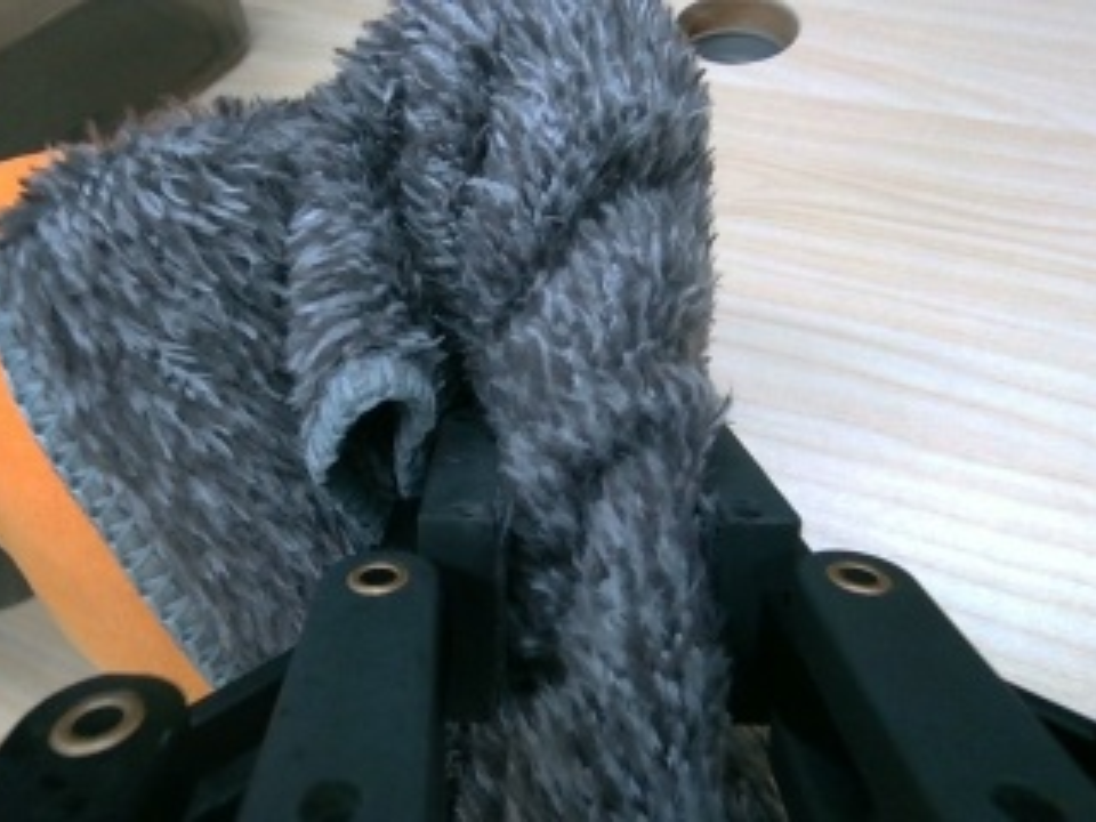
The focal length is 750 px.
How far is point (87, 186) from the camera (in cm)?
9.1
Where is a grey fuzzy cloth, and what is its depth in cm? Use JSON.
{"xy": [265, 262], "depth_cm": 9.3}
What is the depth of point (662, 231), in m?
0.087
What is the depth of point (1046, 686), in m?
0.162
